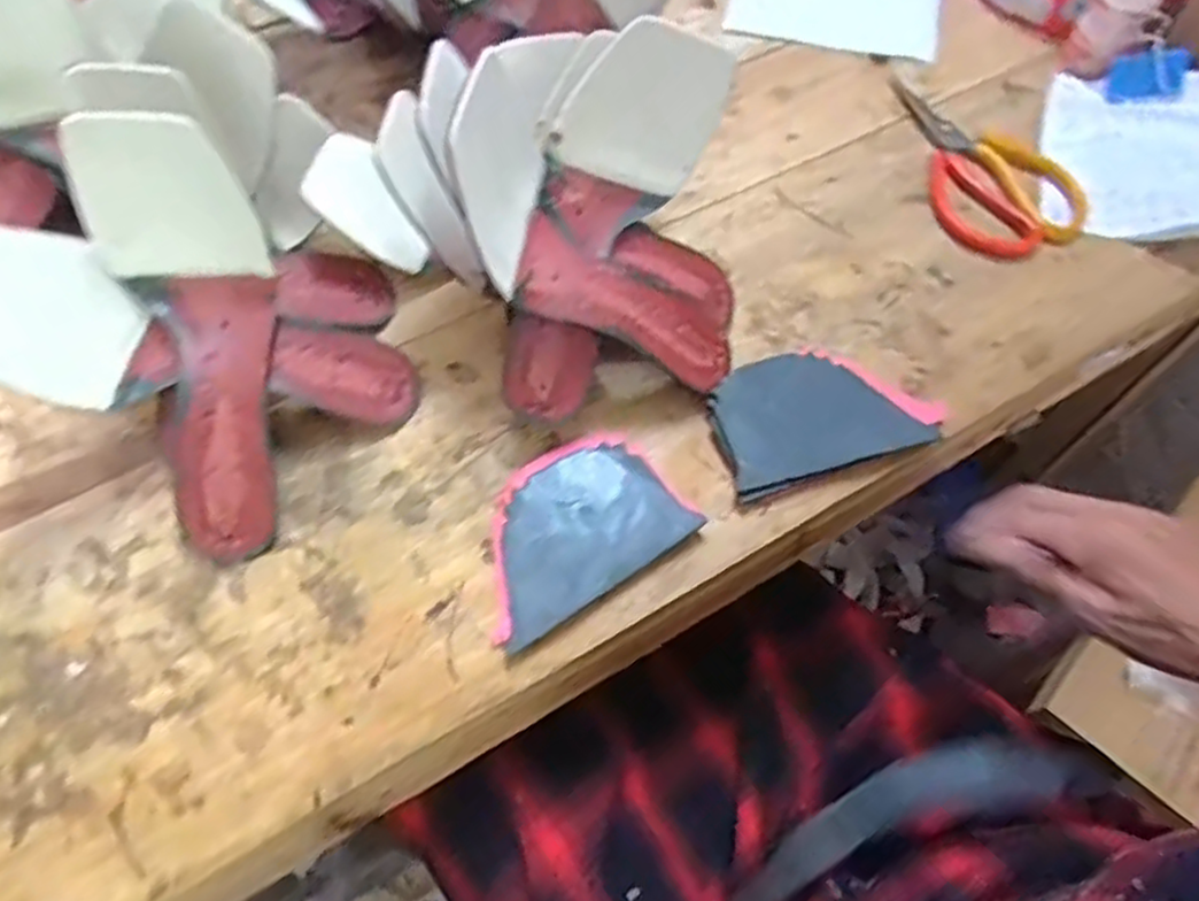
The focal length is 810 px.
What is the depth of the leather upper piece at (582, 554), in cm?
46.9
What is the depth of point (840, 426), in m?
0.490
